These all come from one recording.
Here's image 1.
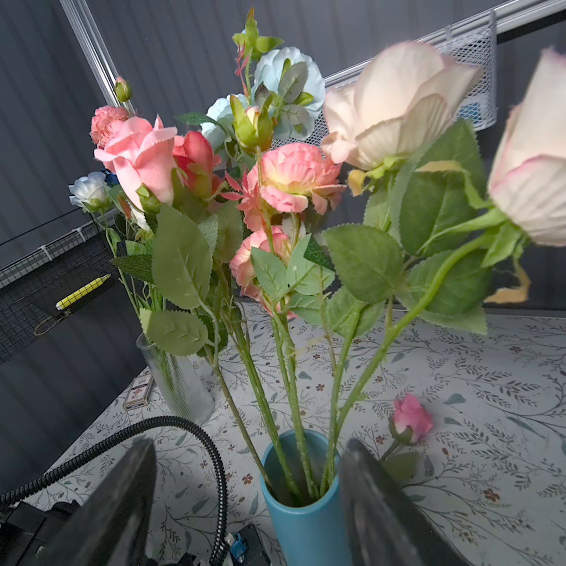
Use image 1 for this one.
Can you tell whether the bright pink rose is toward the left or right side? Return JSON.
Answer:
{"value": "left"}
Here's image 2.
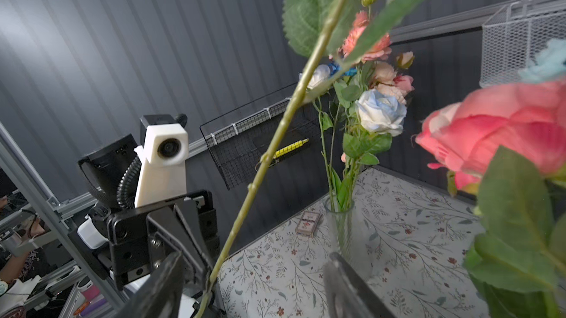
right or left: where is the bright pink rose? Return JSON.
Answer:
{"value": "right"}
